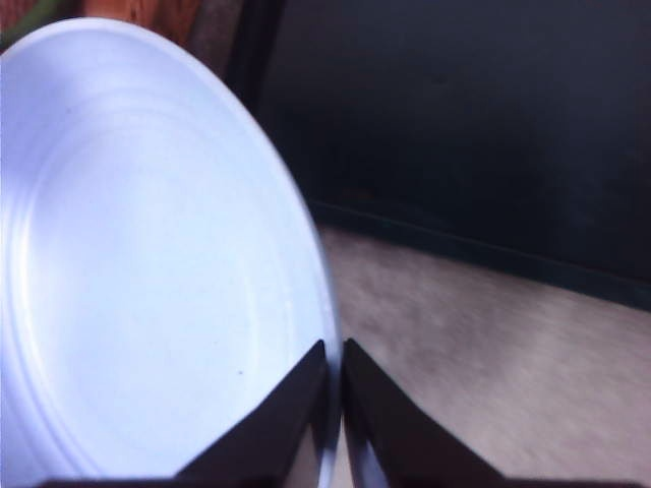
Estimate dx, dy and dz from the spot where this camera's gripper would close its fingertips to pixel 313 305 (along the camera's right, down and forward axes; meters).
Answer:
(-0.007, -0.012, 0.006)

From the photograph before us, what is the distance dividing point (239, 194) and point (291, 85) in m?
0.152

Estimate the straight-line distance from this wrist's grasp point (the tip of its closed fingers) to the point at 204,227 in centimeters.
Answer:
6.0

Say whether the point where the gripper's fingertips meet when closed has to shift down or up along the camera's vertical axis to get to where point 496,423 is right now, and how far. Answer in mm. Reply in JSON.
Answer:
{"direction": "down", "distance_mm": 49}

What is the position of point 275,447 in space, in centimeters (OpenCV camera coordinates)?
(-0.9, 3.2, 7.2)

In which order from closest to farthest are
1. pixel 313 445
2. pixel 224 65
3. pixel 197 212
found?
1. pixel 313 445
2. pixel 197 212
3. pixel 224 65

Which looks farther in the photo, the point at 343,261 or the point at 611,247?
the point at 343,261

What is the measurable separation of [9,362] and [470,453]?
0.192 meters

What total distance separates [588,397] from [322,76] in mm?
203

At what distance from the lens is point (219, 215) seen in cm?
14.4

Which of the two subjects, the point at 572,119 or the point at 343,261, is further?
the point at 343,261

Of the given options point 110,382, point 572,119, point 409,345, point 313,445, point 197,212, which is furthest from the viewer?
point 409,345

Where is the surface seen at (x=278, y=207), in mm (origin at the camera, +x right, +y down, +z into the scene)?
(-16, -10, 130)

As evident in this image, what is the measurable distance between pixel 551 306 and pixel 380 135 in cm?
11.5

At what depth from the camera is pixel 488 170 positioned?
21.1cm

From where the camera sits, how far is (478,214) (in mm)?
211

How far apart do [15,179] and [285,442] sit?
166 millimetres

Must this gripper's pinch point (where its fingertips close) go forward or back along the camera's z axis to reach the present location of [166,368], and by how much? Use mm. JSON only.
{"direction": "forward", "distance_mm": 38}

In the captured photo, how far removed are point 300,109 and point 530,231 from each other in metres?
0.141

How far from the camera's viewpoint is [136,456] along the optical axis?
0.554 ft

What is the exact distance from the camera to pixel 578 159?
19.5cm

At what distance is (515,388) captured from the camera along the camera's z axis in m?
0.198

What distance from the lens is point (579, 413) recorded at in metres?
0.186

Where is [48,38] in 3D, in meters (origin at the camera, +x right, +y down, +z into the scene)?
(-0.086, -0.062, 0.139)

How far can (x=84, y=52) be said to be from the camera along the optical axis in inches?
5.49

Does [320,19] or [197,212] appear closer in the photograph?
[197,212]

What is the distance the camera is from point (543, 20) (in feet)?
0.681
